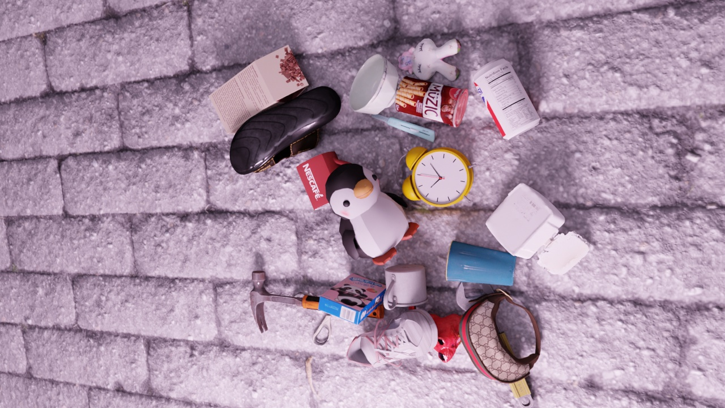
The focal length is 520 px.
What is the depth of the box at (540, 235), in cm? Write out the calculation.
Opposite edges: (503, 200), (572, 268)
Real size across the line of sight ≈ 17.2 cm
Size in pixels = √((572 - 503)² + (268 - 200)²) = 97 px
Distance from the camera = focal length · real size / size in pixels = 520 · 17.2 / 97 = 92.2 cm
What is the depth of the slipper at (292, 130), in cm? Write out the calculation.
Opposite edges: (229, 154), (341, 105)
Real size across the line of sight ≈ 25.7 cm
Size in pixels = √((341 - 229)² + (154 - 105)²) = 122 px
Distance from the camera = focal length · real size / size in pixels = 520 · 25.7 / 122 = 109.5 cm
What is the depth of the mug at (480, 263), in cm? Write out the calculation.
Opposite edges: (447, 260), (515, 266)
Real size across the line of sight ≈ 12.9 cm
Size in pixels = √((515 - 447)² + (266 - 260)²) = 68 px
Distance from the camera = focal length · real size / size in pixels = 520 · 12.9 / 68 = 98.6 cm
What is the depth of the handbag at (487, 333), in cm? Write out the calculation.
Opposite edges: (499, 289), (500, 382)
Real size across the line of sight ≈ 17.3 cm
Size in pixels = √((500 - 499)² + (382 - 289)²) = 93 px
Distance from the camera = focal length · real size / size in pixels = 520 · 17.3 / 93 = 96.7 cm
